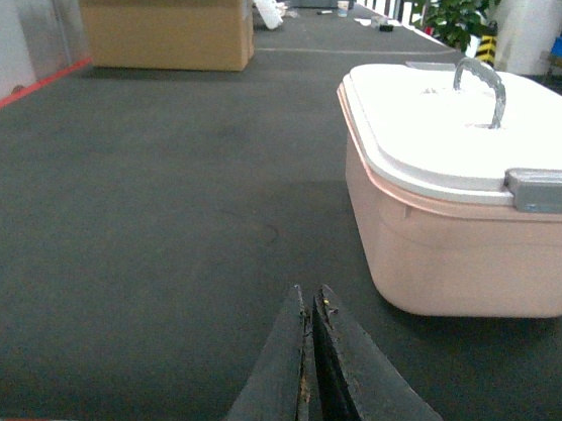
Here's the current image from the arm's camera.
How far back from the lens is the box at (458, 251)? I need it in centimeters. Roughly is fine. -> It's about 31 cm away.
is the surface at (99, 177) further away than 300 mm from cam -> Yes
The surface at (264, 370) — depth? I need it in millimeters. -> It's about 71 mm away.
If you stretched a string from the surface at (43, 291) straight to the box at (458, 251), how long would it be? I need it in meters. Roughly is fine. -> It comes to 0.39 m.
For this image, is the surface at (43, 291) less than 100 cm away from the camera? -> Yes
